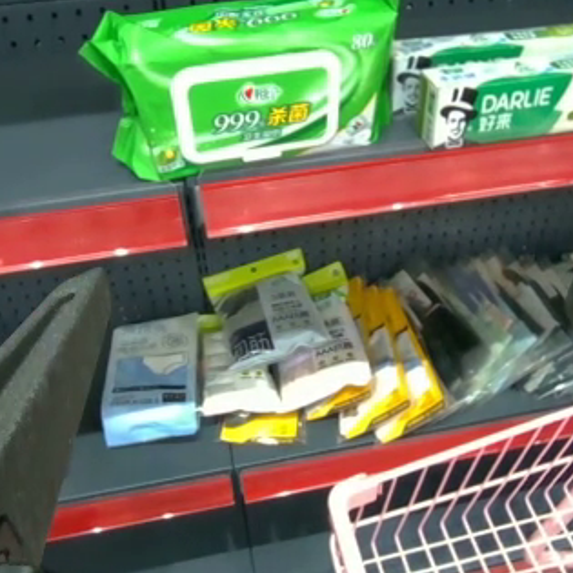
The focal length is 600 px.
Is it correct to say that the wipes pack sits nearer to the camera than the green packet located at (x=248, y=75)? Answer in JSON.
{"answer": "no"}
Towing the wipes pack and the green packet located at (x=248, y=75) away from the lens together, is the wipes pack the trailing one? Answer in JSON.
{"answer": "no"}
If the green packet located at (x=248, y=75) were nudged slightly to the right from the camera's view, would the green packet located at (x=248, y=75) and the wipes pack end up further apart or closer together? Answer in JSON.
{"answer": "further apart"}
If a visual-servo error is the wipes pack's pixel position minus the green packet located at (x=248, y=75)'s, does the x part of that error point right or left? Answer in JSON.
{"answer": "left"}
